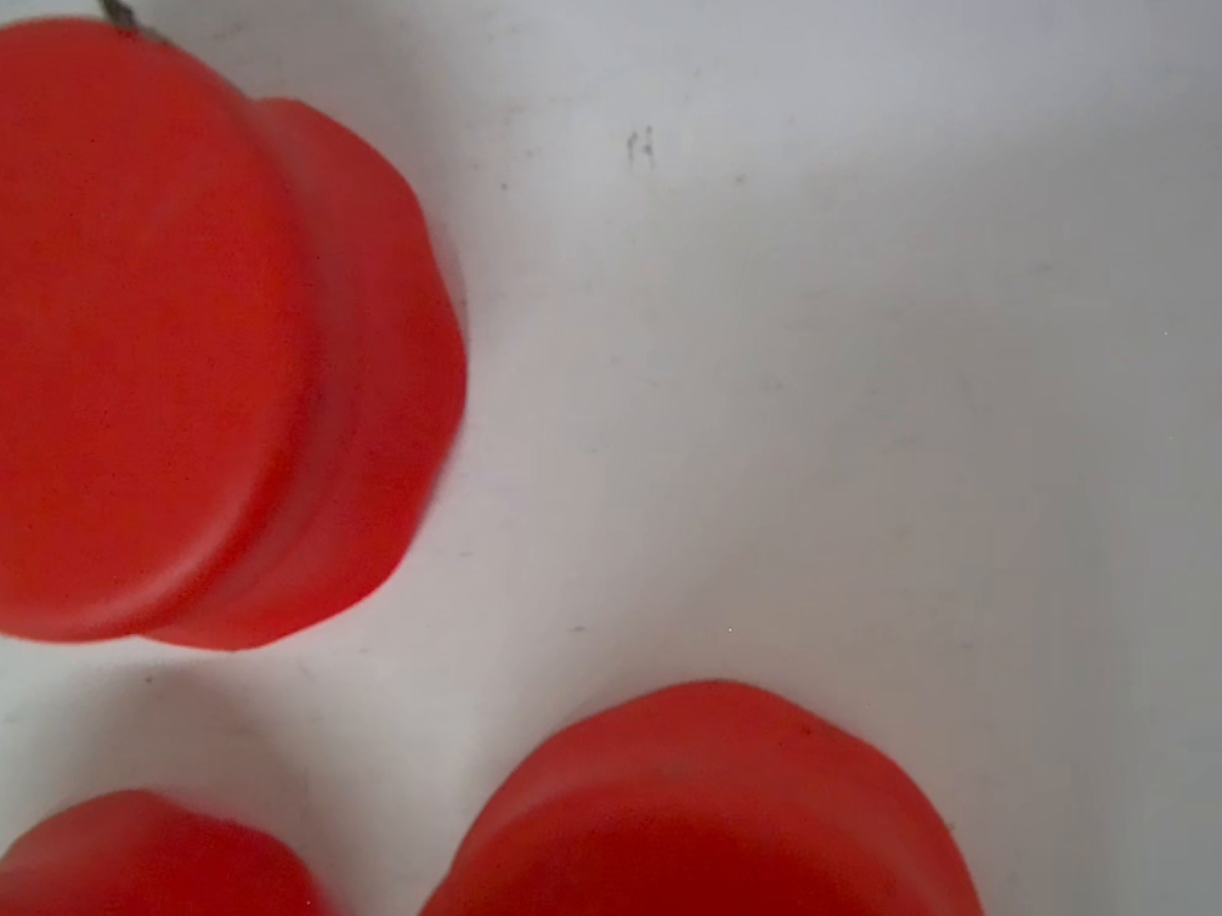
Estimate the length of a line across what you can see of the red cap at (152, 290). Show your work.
Real span ~ 6.1 cm
Edges: (13, 633), (234, 89)
Apparent span = sqrt((234 - 13)**2 + (633 - 89)**2) = 587 px
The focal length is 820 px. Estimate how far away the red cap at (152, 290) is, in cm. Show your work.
Distance = focal length * real span / apparent span = 820 * 6.1 / 587 = 8.5 cm
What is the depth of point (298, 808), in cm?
11.7
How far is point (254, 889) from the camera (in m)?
0.109
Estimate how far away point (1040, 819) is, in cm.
10.1
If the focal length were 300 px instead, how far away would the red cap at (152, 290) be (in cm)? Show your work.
Distance = focal length * real span / apparent span = 300 * 6.1 / 587 = 3.1 cm
